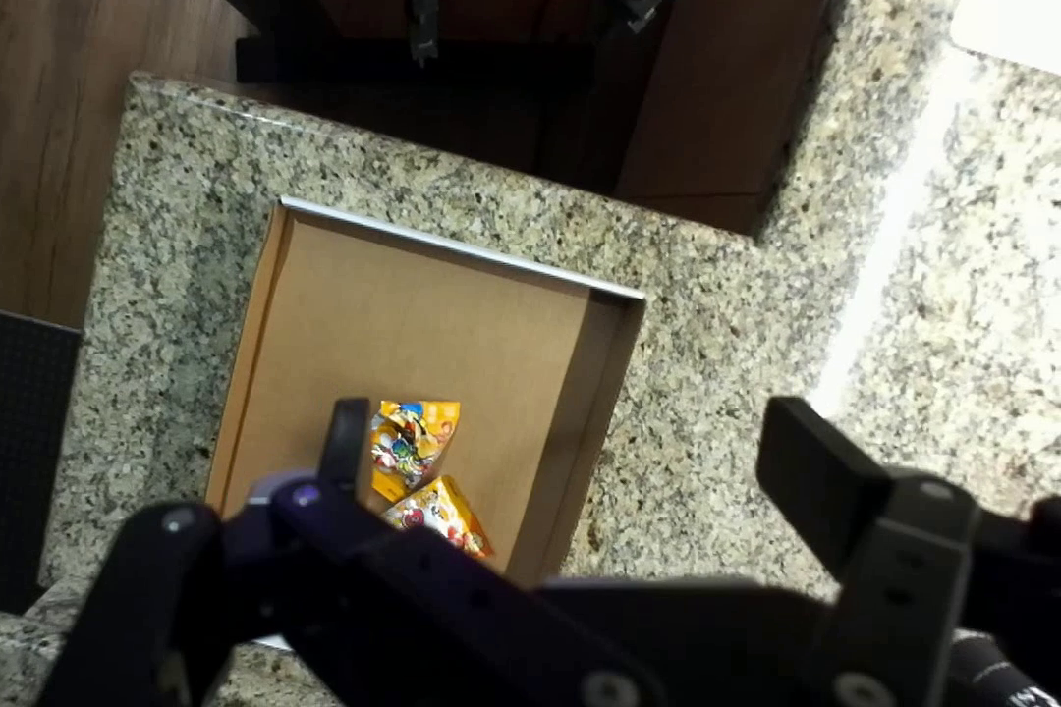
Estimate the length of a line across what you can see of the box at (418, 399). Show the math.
True size ≈ 33.4 cm
Opposite edges: (236, 351), (600, 447)
Apparent size = √((600 - 236)² + (447 - 351)²) = 376 px
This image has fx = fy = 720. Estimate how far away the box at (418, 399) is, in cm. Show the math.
Depth = focal length × true size / apparent size = 720 × 33.4 / 376 = 64.0 cm
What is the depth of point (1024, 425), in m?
0.641
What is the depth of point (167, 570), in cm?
9.5
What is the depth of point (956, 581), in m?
0.088
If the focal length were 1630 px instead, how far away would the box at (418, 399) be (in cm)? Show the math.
Depth = focal length × true size / apparent size = 1630 × 33.4 / 376 = 144.8 cm
